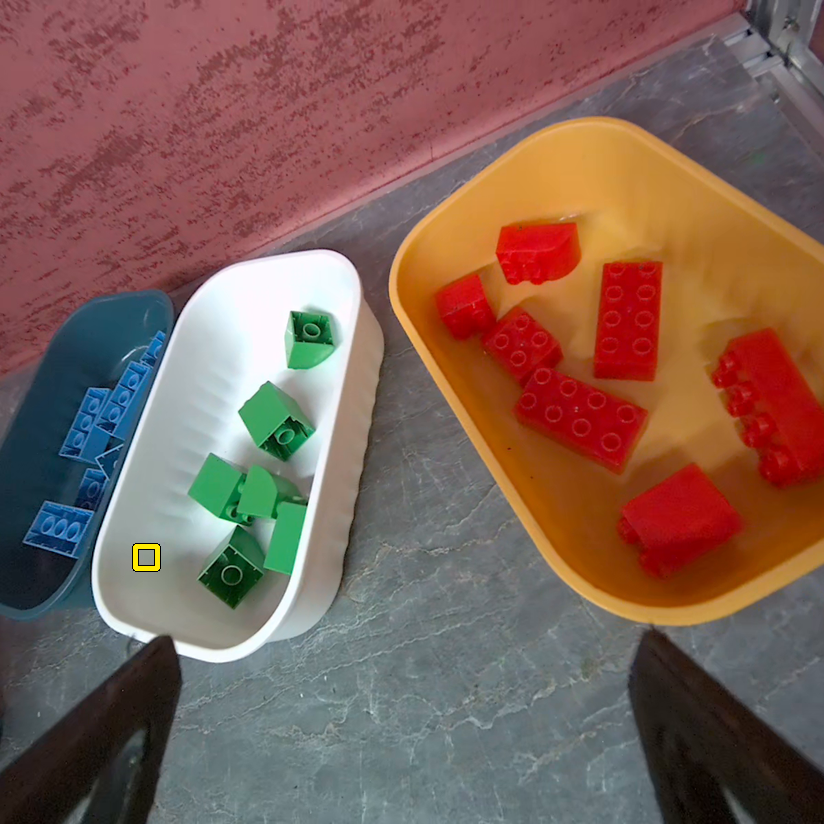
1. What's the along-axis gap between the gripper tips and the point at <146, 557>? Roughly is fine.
Along the tool axis, the point at <146, 557> sits beyond the tool tip by 181 millimetres.
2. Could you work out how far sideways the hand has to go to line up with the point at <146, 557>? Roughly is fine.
With respect to the gripper tips, the lateral displacement of the point at <146, 557> is 171 millimetres to the left.
